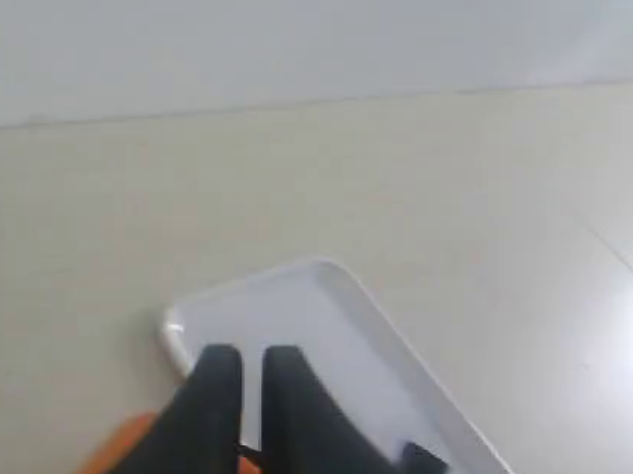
Which is more close to camera, the spot at pixel (574, 91) or the white tray located at (354, 347)?
Answer:
the white tray located at (354, 347)
camera to the spot at pixel (260, 331) longer than camera to the spot at pixel (592, 411)? Yes or no?
Answer:
no
What's the spatial distance between the spot at pixel (574, 91) and the white tray located at (354, 347)? Measure in inches.
Answer:
29.9 inches
Compute the depth of the spot at pixel (245, 77) in camera coordinates. Measure in inches.
Answer:
28.3 inches
Check whether the spot at pixel (426, 206) lies at a greater depth than the spot at pixel (274, 369). Yes or no?
Answer:
yes
need distance the spot at pixel (38, 118) to the spot at pixel (592, 411)
Measure in inches.
Answer:
21.1 inches
Estimate the distance from the camera to the spot at pixel (38, 118). Measure in inches.
Answer:
23.9 inches
What is the true 3D distance from the spot at pixel (426, 206) to the spot at pixel (245, 77)? Measure in inches.
Answer:
9.2 inches
